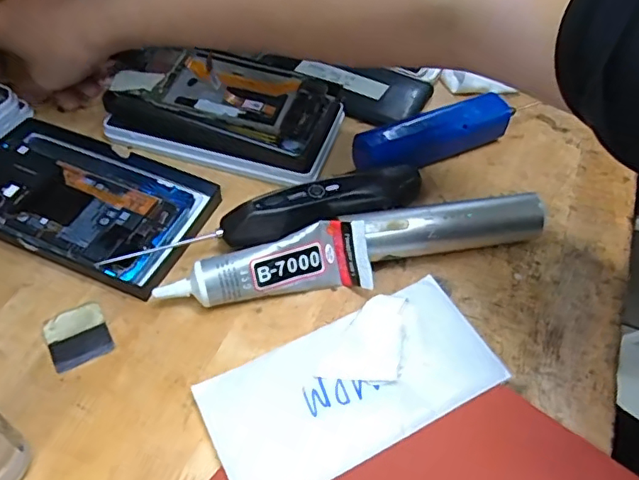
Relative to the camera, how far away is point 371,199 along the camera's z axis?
0.39 meters

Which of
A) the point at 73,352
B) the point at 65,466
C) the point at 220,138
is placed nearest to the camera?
the point at 65,466

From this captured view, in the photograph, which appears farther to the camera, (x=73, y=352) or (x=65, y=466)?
(x=73, y=352)

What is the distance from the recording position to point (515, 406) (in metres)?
0.32

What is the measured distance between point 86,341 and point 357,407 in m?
0.17

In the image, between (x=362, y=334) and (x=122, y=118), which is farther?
(x=122, y=118)

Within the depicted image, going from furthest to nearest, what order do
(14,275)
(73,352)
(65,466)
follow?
(14,275)
(73,352)
(65,466)

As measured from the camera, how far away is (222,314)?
0.36 meters

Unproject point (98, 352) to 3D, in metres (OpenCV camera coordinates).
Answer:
(-0.134, 0.068, 0.336)

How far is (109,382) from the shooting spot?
32.5 centimetres

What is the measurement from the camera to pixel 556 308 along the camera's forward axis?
0.37 metres

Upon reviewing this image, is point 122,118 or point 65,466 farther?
point 122,118

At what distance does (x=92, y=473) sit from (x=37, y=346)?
9.0 cm

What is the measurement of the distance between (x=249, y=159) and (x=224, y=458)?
0.23m

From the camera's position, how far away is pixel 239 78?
45.9 cm

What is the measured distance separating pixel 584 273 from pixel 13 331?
0.38 m

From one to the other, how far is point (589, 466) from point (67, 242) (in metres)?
0.34

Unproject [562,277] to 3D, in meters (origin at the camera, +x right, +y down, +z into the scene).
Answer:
(0.170, 0.026, 0.388)

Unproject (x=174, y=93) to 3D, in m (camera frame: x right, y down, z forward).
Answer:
(-0.115, -0.117, 0.442)

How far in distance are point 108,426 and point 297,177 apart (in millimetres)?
215

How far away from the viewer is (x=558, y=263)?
39.5cm

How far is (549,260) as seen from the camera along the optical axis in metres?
0.40

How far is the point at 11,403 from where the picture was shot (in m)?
0.31
